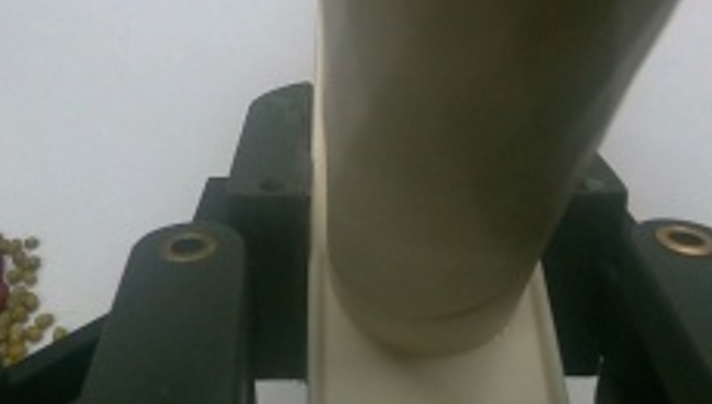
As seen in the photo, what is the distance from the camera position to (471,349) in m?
0.08

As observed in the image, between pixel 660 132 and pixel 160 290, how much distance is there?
21.3 centimetres

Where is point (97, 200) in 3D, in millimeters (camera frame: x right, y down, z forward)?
(-88, -1, 230)

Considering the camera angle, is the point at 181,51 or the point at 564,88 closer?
the point at 564,88

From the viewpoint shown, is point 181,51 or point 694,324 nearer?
point 694,324

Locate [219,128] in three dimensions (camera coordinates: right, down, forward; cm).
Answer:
(-5.1, -2.7, 24.9)

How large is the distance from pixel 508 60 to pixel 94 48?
27.2cm

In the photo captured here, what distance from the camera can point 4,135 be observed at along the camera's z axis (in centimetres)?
25.4

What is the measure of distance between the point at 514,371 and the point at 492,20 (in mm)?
47

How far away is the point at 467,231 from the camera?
6.7cm

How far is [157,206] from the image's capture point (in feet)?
0.74

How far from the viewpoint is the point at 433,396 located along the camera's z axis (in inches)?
3.09

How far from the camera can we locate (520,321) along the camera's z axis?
0.08 meters

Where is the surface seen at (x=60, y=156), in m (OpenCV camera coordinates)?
(-0.108, -0.017, 0.245)

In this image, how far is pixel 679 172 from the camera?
0.737 feet

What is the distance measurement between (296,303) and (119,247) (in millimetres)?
149

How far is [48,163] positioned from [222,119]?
2.53 inches

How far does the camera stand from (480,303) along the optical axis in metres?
0.08

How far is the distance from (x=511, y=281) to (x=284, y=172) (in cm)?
3.1

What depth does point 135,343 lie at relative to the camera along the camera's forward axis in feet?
0.20

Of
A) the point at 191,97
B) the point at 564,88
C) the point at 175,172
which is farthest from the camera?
the point at 191,97

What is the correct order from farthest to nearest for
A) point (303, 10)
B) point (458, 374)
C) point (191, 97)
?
point (303, 10) > point (191, 97) > point (458, 374)

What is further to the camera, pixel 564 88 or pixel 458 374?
pixel 458 374
